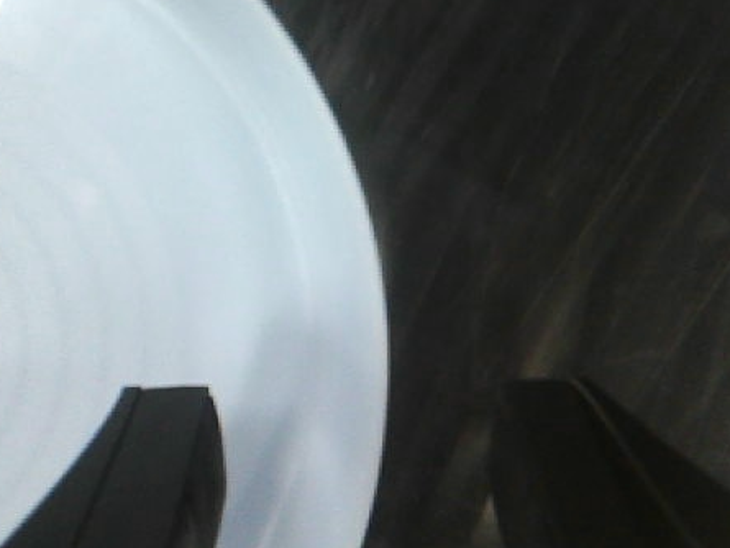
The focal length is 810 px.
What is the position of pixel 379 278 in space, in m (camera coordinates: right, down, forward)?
(0.003, 0.001, 0.157)

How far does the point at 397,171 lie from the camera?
0.531ft

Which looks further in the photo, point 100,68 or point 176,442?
point 100,68

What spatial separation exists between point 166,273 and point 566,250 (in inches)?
3.09

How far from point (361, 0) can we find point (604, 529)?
118 mm

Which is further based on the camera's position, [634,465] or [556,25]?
[556,25]

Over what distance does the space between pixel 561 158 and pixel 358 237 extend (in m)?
0.043

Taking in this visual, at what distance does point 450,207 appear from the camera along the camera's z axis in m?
0.161

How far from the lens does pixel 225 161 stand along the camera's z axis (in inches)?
6.31

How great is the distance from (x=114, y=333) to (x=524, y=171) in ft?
0.283

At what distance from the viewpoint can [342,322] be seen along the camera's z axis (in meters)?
0.156

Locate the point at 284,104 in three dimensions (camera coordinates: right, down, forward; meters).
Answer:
(-0.016, -0.033, 0.159)

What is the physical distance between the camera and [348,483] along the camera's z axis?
153mm

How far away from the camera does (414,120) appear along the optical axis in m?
0.162

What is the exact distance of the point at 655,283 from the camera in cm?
16.1

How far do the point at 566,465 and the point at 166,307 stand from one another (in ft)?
0.306

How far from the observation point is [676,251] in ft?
0.529

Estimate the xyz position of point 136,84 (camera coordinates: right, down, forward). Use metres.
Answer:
(-0.046, -0.038, 0.161)

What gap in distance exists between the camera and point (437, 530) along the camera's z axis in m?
0.160

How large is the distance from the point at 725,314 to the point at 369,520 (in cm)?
7.9

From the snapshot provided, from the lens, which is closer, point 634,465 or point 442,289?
point 634,465
